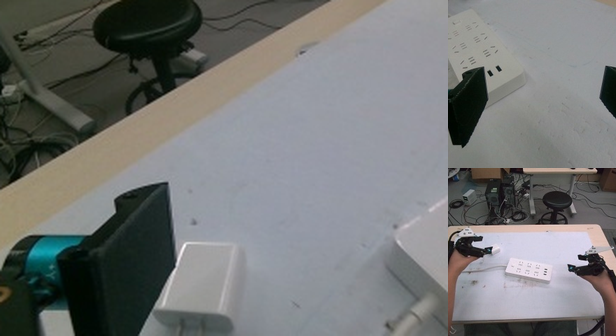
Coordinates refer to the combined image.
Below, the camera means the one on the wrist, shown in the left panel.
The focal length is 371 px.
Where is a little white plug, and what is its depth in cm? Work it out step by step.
Pixel: (201, 283)
Edges: (192, 328), (206, 243)
Apparent span = √((206 − 192)² + (328 − 243)²) = 86 px
Physical span ≈ 5.3 cm
Distance = focal length × physical span ÷ apparent span = 371 × 5.3 ÷ 86 = 22.9 cm
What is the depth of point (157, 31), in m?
1.003
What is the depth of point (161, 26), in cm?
101.3
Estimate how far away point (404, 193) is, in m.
0.291
